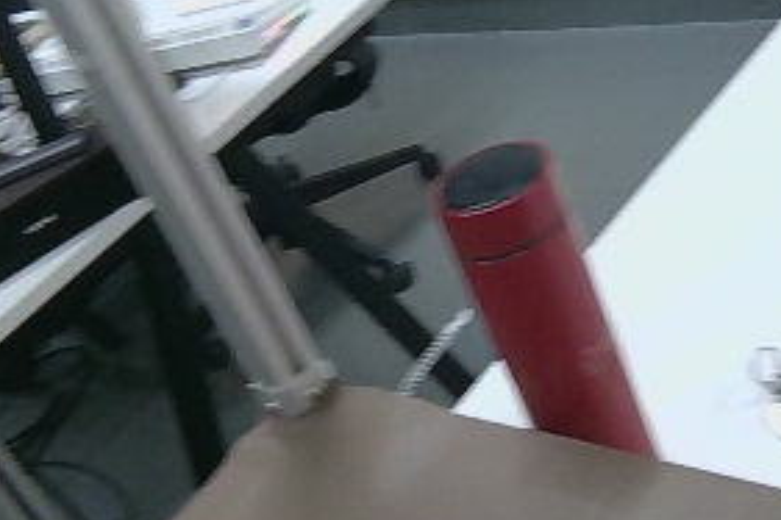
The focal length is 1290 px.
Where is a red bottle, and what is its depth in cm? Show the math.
Position in the image: (548, 298)
Edge pixels: (482, 152), (586, 439)
Apparent size = √((586 - 482)² + (439 - 152)²) = 305 px
True size ≈ 15.9 cm
Depth = focal length × true size / apparent size = 1290 × 15.9 / 305 = 67.2 cm
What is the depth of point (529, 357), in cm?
64.5
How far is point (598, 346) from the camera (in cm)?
64.2
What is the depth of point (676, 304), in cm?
82.0
